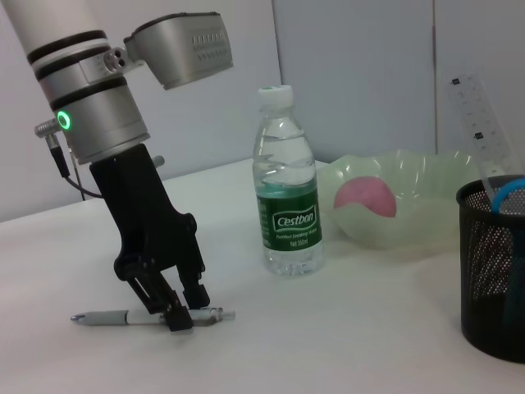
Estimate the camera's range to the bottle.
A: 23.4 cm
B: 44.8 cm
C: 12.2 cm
B: 44.8 cm

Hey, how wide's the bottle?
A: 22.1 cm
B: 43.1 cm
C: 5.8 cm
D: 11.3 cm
C: 5.8 cm

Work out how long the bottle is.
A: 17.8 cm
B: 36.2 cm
A: 17.8 cm

